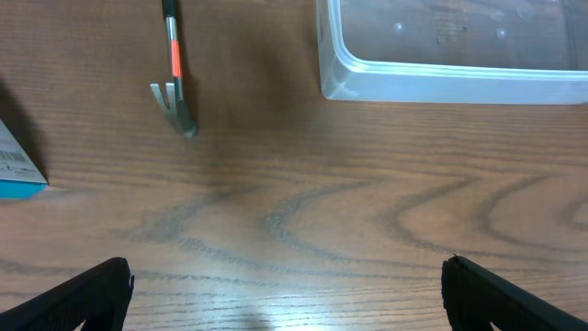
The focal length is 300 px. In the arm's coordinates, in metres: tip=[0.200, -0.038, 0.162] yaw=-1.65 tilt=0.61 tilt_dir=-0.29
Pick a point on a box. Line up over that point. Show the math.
Box: pixel (23, 182)
Spot straight below the gripper: (266, 230)
Error right in the image ≈ -0.184 m
Error up in the image ≈ 0.038 m
Image right, in the arm's axes = (cos(yaw), sin(yaw)) = (cos(-1.65), sin(-1.65)) = (-0.079, -0.997)
Image up, in the arm's axes = (-sin(yaw), cos(yaw)) = (0.997, -0.079)
Move = error right * image right + error up * image up = -0.184 * (-0.079, -0.997) + 0.038 * (0.997, -0.079) = (0.052, 0.180) m
Goal = tip + move = (0.200, -0.038) + (0.052, 0.180) = (0.252, 0.142) m
Distance to move = sqrt(0.052^2 + 0.180^2) = 0.187 m
Lined up already (within 0.02 m)? 0.187 >= 0.02, so no
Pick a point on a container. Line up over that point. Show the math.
Container: pixel (413, 51)
Spot straight below the gripper: (266, 230)
Error right in the image ≈ 0.148 m
Error up in the image ≈ 0.182 m
Image right, in the arm's axes = (cos(yaw), sin(yaw)) = (cos(-1.65), sin(-1.65)) = (-0.079, -0.997)
Image up, in the arm's axes = (-sin(yaw), cos(yaw)) = (0.997, -0.079)
Move = error right * image right + error up * image up = 0.148 * (-0.079, -0.997) + 0.182 * (0.997, -0.079) = (0.170, -0.162) m
Goal = tip + move = (0.200, -0.038) + (0.170, -0.162) = (0.370, -0.200) m
Distance to move = sqrt(0.170^2 + (-0.162)^2) = 0.235 m
Lined up already (within 0.02 m)? 0.235 >= 0.02, so no
